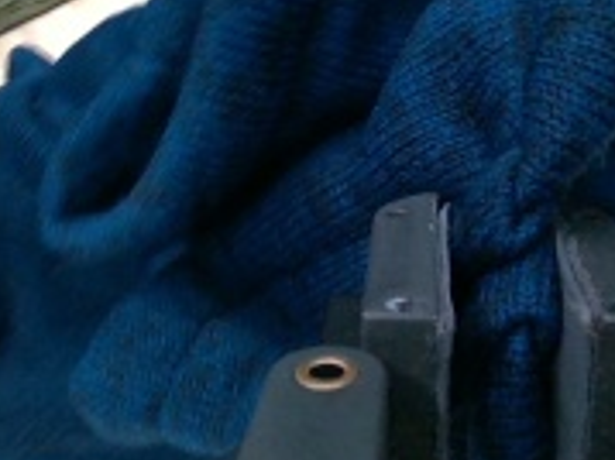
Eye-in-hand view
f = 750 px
Along the camera's viewing axis, the cloth at (407, 77) is 10.4 cm out.
Checking point (489, 290) against point (249, 53), the one with less depth is point (489, 290).
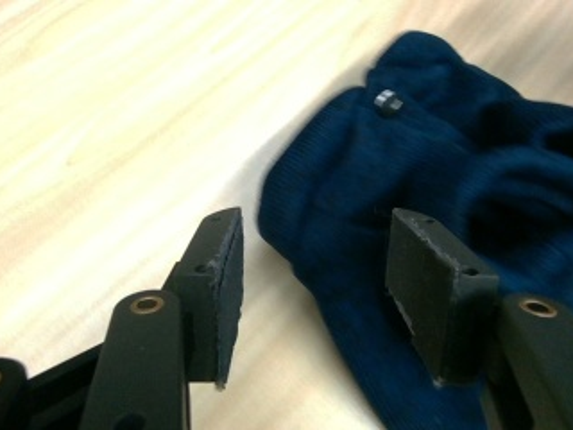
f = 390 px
Along the camera's viewing axis, the small button at (387, 101) is 17.7 cm out.
Checking point (566, 208) against point (94, 300), the one with less depth is point (566, 208).
